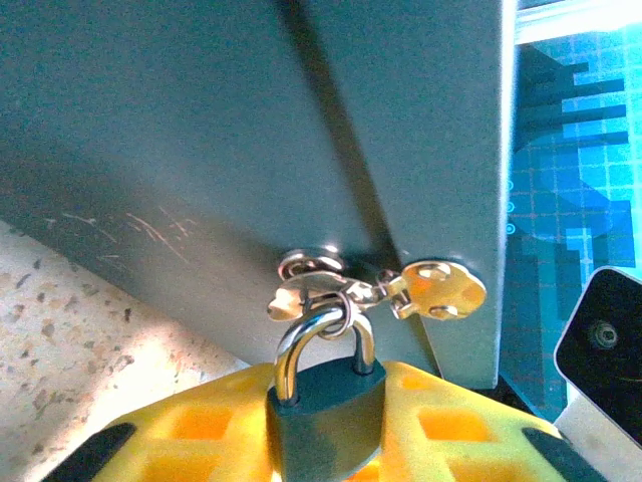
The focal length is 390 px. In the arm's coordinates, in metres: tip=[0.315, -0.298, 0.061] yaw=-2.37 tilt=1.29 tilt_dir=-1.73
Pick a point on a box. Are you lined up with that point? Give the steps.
Box: pixel (201, 121)
Spot straight below the gripper: (161, 368)
Offset right in the image ≈ -0.053 m, after correcting for the viewing angle (in raw pixels, the point is right of the landing spot)
Offset up in the image ≈ 0.043 m
Image right, in the arm's axes = (cos(yaw), sin(yaw)) = (cos(-2.37), sin(-2.37)) = (-0.717, -0.697)
Image up, in the arm's axes = (-sin(yaw), cos(yaw)) = (0.697, -0.717)
Move = offset right × image right + offset up × image up = -0.053 × (-0.717, -0.697) + 0.043 × (0.697, -0.717) = (0.068, 0.006) m
New position = tip + move = (0.315, -0.298) + (0.068, 0.006) = (0.383, -0.292) m
Length of the move = √(0.068² + 0.006²) = 0.068 m
Lined up (within 0.02 m)? 0.068 ≥ 0.02, so no
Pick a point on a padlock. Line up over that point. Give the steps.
Padlock: pixel (326, 397)
Spot straight below the gripper: (161, 368)
Offset right in the image ≈ -0.016 m, after correcting for the viewing angle (in raw pixels, the point is right of the landing spot)
Offset up in the image ≈ 0.002 m
Image right, in the arm's axes = (cos(yaw), sin(yaw)) = (cos(-2.37), sin(-2.37)) = (-0.717, -0.697)
Image up, in the arm's axes = (-sin(yaw), cos(yaw)) = (0.697, -0.717)
Move = offset right × image right + offset up × image up = -0.016 × (-0.717, -0.697) + 0.002 × (0.697, -0.717) = (0.013, 0.010) m
New position = tip + move = (0.315, -0.298) + (0.013, 0.010) = (0.328, -0.288) m
Length of the move = √(0.013² + 0.010²) = 0.016 m
Lined up already (within 0.02 m)? 0.016 < 0.02, so yes
